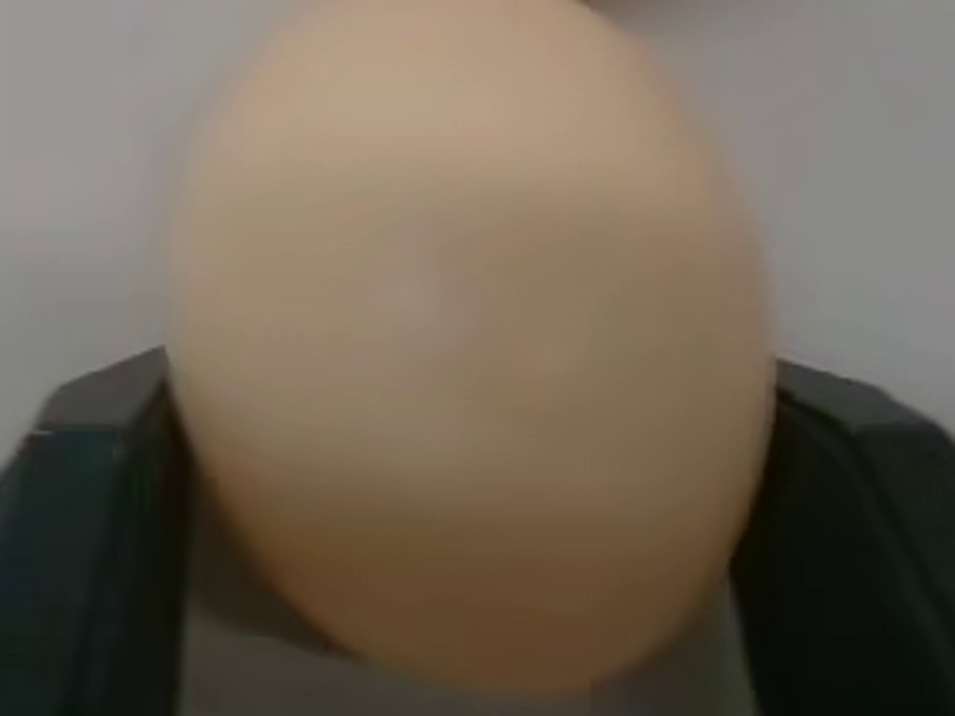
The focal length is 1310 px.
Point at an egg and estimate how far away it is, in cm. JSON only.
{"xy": [475, 369], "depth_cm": 7.4}
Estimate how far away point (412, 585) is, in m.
0.078
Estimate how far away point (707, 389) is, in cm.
7.9
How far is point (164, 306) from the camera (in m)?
0.095
